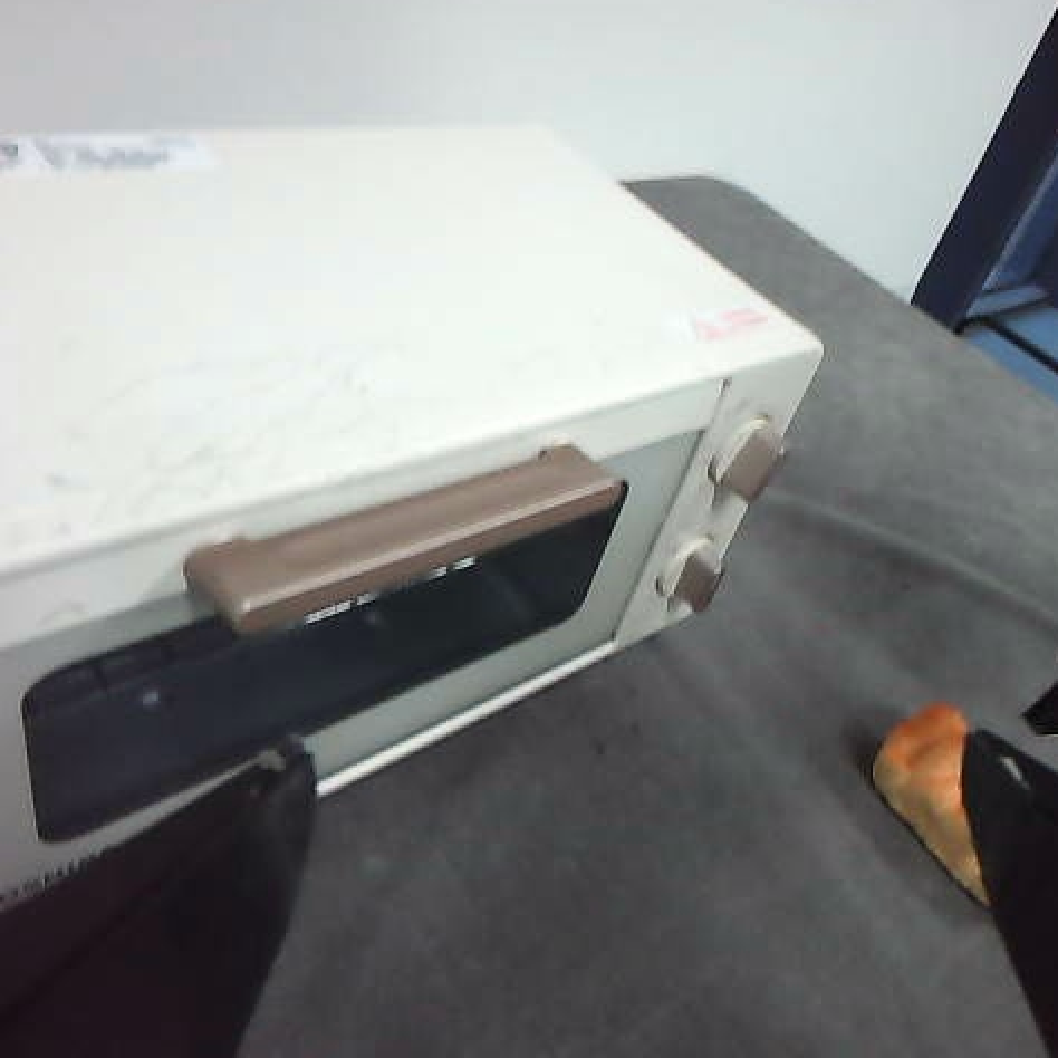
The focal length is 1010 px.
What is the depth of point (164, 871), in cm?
9.0
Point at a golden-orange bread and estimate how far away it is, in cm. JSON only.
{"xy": [920, 757], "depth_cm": 51.6}
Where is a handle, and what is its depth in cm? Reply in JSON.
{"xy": [264, 583], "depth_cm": 26.3}
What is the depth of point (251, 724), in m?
0.351
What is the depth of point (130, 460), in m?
0.264
